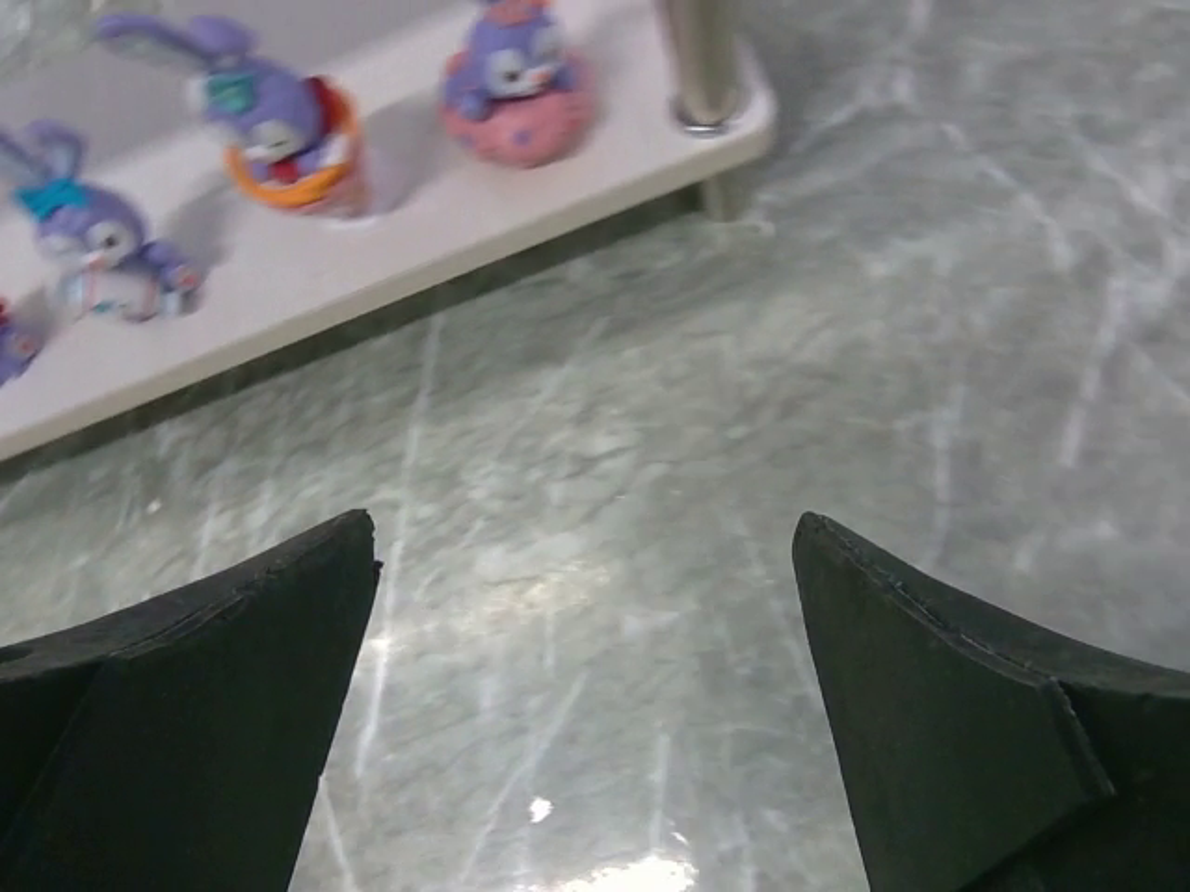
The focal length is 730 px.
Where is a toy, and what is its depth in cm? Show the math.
Location: (517, 103)
Edges: (445, 83), (586, 83)
Size in pixels = 586 - 445 = 141 px
True size: about 5.1 cm
Distance from the camera = focal length * true size / size in pixels = 730 * 5.1 / 141 = 26.4 cm
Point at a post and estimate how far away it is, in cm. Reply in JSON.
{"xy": [700, 78], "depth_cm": 25.4}
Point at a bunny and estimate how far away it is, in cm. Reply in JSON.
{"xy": [514, 56], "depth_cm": 24.1}
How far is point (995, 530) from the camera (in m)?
0.275
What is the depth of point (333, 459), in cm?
34.9
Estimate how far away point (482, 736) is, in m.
0.300
